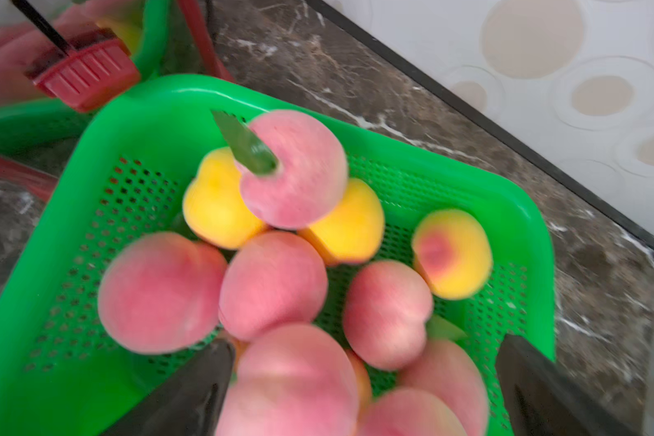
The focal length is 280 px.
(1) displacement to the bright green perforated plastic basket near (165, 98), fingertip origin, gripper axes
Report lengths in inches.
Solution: left 5.8, then up 2.2, then forward 5.6
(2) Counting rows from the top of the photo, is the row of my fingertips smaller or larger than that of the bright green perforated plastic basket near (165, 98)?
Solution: larger
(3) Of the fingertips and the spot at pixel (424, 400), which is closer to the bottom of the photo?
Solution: the spot at pixel (424, 400)
